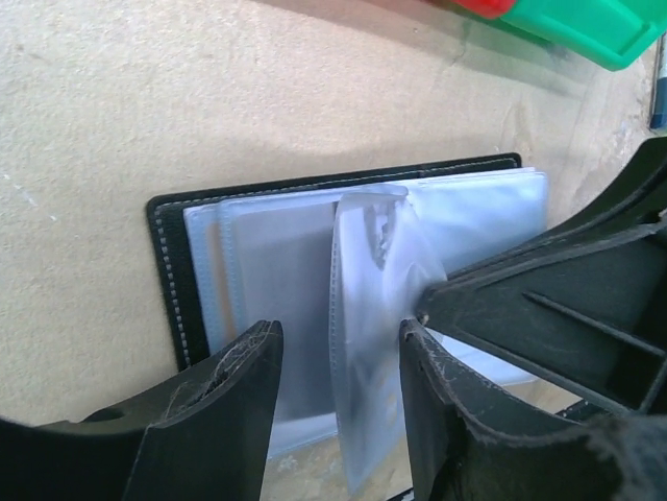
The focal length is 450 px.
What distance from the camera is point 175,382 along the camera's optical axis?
0.09 meters

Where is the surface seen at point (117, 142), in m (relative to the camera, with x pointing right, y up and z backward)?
(-0.065, 0.033, -0.139)

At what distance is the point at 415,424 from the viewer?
0.343 feet

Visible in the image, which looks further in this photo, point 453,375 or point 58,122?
point 58,122

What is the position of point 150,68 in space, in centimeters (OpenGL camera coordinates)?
(-5.7, 5.6, -14.3)

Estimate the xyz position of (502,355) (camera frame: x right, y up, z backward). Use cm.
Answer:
(5.7, -3.5, -14.6)

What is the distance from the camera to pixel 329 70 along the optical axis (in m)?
0.18

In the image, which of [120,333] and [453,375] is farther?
[120,333]

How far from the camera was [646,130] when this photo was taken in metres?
0.35

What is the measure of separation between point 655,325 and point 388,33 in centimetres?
15.5

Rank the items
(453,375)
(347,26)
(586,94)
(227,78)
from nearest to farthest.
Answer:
(453,375) → (227,78) → (347,26) → (586,94)

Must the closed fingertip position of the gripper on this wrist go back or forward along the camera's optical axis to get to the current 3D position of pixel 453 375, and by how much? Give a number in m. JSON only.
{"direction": "back", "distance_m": 0.056}

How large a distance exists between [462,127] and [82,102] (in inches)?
6.58

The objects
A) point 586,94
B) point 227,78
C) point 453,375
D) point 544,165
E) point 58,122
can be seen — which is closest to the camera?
point 453,375

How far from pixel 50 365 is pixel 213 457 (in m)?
0.08

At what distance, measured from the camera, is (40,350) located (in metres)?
0.13

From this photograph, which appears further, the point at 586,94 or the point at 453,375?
the point at 586,94

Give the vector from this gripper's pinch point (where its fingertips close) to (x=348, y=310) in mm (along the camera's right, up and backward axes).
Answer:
(3, 6, -2)

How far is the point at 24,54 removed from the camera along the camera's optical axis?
125mm

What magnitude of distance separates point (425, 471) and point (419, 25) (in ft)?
0.62

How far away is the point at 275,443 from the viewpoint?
6.77 inches

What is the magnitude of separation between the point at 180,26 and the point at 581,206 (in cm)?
27.3

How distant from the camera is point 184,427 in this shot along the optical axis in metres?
0.07

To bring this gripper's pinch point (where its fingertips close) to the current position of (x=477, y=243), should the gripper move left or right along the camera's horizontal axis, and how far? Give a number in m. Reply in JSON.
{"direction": "right", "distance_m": 0.055}

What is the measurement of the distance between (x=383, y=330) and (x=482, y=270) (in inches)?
1.55

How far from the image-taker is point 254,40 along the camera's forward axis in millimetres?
161

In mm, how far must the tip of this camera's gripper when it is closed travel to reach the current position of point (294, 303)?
23
